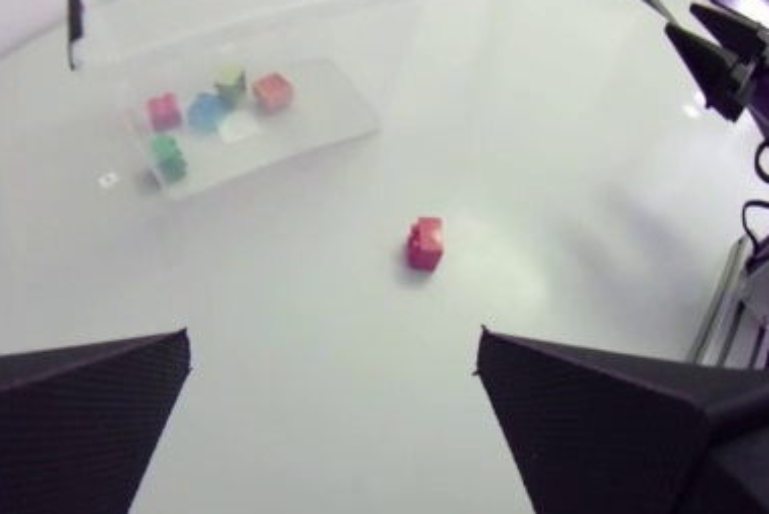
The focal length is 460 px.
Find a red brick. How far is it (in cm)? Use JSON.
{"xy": [425, 242], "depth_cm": 35.8}
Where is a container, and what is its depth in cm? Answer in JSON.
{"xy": [309, 112], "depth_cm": 39.6}
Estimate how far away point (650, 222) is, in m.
0.412
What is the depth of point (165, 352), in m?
0.099
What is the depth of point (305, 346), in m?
0.337
